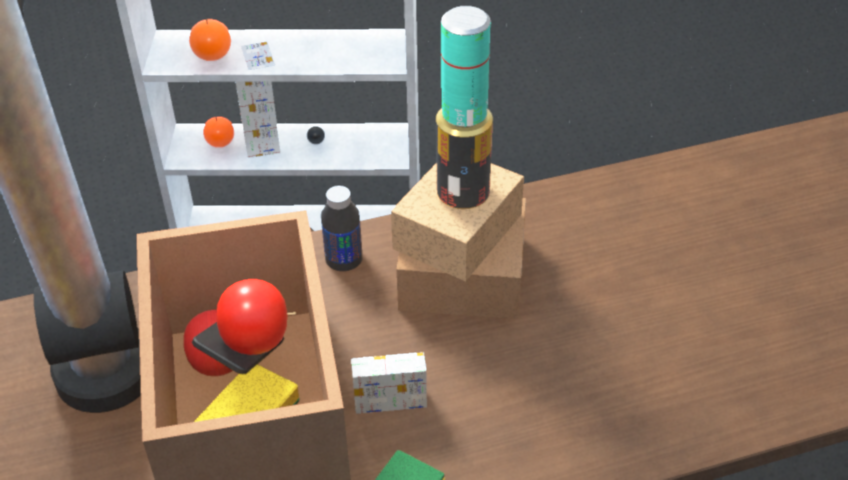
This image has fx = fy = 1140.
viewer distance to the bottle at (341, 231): 1.47 m
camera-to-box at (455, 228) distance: 1.37 m
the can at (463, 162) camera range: 1.33 m
